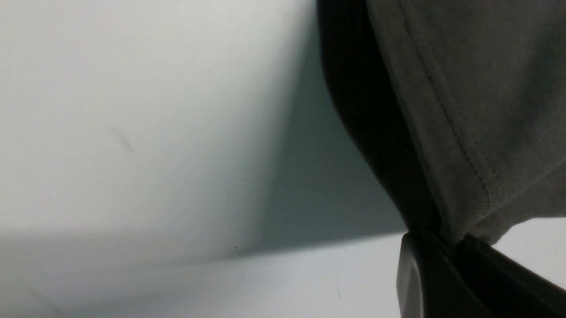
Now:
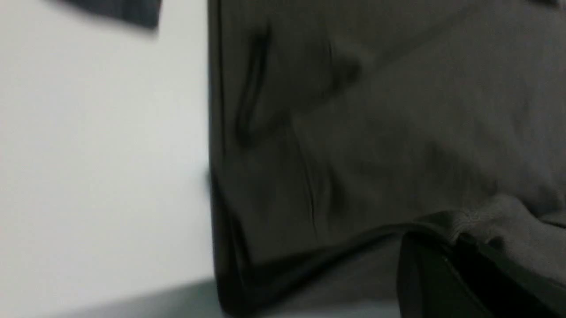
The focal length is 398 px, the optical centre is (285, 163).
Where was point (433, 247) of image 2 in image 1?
on the gripper
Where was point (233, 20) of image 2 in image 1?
out of view
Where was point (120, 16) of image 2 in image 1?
out of view
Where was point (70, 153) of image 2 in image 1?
out of view
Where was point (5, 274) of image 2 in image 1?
out of view
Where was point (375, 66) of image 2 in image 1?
out of view
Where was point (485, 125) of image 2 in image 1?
out of view
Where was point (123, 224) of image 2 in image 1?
out of view
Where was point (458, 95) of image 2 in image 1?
out of view
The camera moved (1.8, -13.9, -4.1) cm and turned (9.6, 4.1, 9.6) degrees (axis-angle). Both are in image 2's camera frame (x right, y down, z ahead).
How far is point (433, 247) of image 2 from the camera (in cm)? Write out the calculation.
Same point in image 1: it moves with the camera, so can't triangulate
Depth by eye ≈ 10.4 cm
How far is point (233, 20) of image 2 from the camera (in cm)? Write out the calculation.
Same point in image 1: out of view, so can't triangulate
Depth by eye ≈ 27.8 cm
